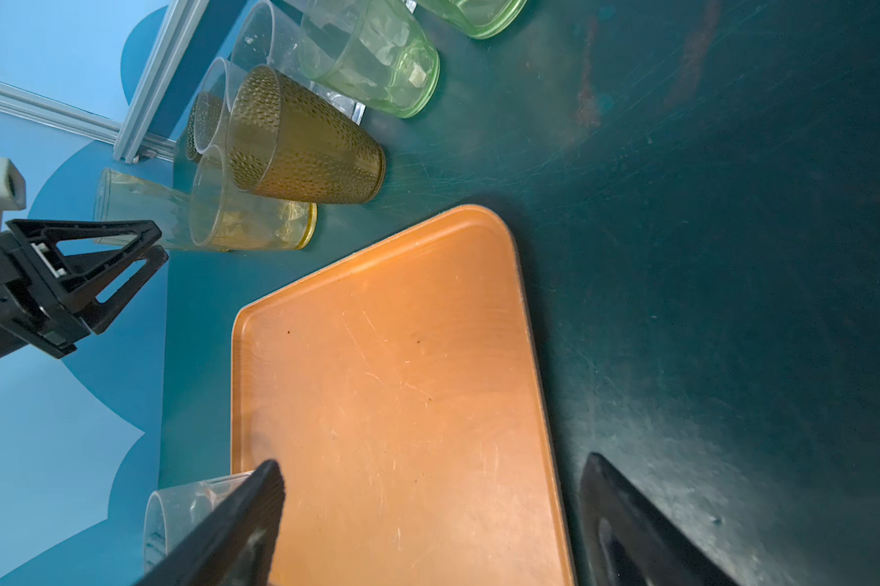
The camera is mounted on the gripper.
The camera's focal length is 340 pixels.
Input: Which image half, left or right, should the arm drop a lid in so it is on the other side from the tall amber tumbler?
Output: Right.
Input: On which side of the tall amber tumbler, right or left as the camera sees it, should a brace go so it doesn't tip when the gripper pushes it sideways?
Output: Left.
